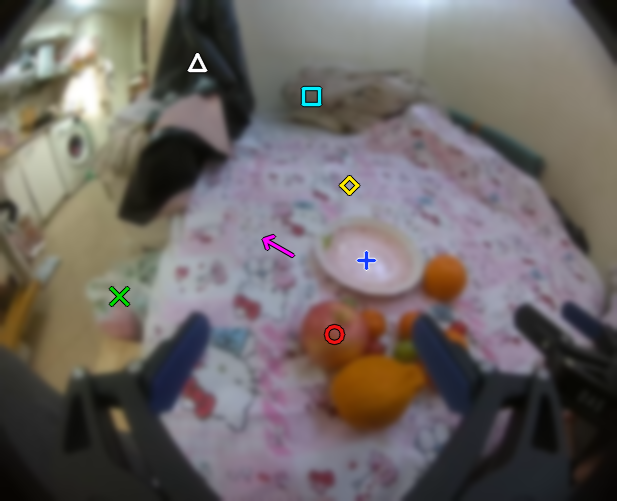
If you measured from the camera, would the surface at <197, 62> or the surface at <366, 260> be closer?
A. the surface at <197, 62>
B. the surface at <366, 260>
B
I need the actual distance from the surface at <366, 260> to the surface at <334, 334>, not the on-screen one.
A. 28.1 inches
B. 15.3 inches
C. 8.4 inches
C
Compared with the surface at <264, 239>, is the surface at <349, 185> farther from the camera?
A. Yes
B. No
A
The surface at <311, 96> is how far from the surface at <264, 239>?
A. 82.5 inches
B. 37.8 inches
B
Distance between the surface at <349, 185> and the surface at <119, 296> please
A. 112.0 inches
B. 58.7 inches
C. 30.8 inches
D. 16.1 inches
C
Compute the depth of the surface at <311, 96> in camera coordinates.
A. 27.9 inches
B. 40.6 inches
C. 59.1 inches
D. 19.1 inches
B
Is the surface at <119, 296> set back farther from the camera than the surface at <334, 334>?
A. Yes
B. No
A
